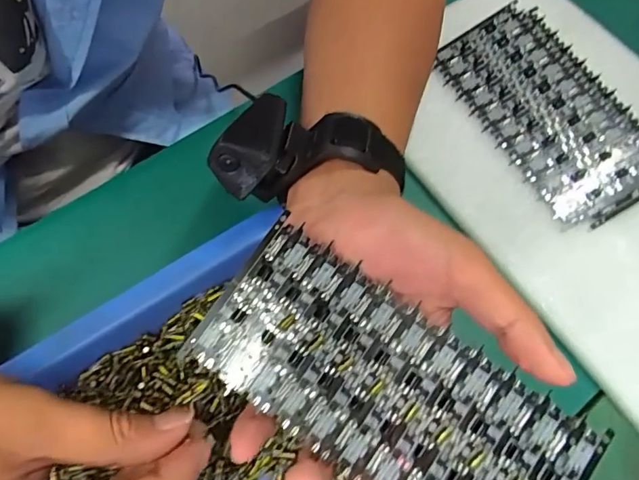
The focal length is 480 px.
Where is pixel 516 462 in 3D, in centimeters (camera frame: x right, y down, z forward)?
(7.9, 9.0, 20.0)

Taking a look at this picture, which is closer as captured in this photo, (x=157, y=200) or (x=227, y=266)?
(x=227, y=266)

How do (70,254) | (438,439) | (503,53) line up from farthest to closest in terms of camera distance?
(503,53)
(70,254)
(438,439)

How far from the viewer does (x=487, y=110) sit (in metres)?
0.359

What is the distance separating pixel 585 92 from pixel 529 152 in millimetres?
59

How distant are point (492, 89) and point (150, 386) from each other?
31.1 centimetres

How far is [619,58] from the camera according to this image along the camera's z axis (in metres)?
0.484

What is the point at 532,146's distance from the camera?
348 mm

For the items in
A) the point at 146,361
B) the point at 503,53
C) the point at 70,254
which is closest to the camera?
the point at 146,361

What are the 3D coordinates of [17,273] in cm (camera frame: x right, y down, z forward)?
(-20.1, 2.3, 30.6)

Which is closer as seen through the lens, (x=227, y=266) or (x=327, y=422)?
(x=327, y=422)

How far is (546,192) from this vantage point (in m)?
0.340

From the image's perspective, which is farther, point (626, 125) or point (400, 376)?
point (626, 125)

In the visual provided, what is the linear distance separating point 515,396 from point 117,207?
27.2 centimetres

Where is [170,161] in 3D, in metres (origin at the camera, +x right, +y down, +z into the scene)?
(-0.108, -0.056, 0.339)

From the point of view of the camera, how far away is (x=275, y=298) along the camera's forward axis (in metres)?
0.218

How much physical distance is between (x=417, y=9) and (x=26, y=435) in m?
0.328

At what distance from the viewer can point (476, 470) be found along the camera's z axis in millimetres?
199

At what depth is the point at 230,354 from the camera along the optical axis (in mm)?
214

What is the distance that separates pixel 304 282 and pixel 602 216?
224 mm

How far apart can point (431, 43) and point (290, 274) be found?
0.210 meters

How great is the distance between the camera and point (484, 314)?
21.3cm

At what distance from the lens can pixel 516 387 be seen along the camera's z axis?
208 mm
